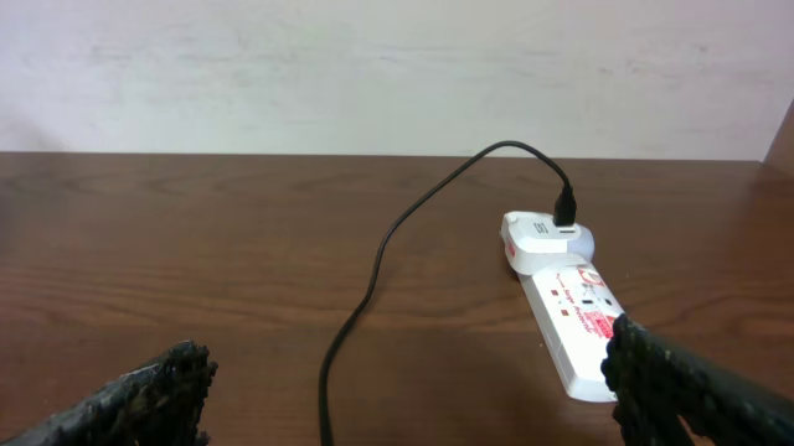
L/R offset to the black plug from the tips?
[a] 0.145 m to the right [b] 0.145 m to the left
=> a
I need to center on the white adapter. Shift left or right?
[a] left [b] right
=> b
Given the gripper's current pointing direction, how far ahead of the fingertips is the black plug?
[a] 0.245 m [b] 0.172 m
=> a
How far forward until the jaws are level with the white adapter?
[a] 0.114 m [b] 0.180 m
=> b
